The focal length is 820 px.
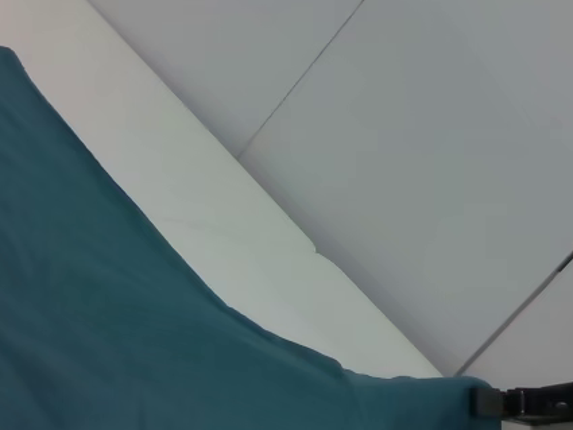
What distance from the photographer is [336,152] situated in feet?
3.186

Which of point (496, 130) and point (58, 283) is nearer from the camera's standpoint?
point (58, 283)

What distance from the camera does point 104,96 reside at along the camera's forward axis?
0.830 m

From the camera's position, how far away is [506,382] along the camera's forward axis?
85.5 cm

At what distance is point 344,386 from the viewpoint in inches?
22.60

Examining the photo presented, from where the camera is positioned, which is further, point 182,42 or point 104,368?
point 182,42

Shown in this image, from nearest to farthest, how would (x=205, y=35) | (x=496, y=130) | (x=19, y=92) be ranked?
(x=19, y=92) < (x=496, y=130) < (x=205, y=35)

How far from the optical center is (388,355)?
783 millimetres

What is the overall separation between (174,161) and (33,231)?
0.341 metres

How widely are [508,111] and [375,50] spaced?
17.5 centimetres

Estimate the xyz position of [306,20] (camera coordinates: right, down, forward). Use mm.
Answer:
(25, -239, 1002)

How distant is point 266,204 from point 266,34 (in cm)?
23.6

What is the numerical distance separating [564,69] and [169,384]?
0.592 metres

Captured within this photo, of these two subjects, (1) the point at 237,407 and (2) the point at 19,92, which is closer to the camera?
(1) the point at 237,407

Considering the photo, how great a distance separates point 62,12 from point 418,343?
1.888 ft

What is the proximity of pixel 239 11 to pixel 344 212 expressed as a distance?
0.989 ft

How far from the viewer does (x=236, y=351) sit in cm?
53.7

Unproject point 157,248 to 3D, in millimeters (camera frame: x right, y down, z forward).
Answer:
(-93, 24, 589)

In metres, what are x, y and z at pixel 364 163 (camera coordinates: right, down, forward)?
(0.091, -0.060, 0.953)

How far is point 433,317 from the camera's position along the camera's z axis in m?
0.899

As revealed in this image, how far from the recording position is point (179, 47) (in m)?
1.086

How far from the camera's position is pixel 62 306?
438 millimetres

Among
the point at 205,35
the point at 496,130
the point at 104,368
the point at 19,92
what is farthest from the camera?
the point at 205,35
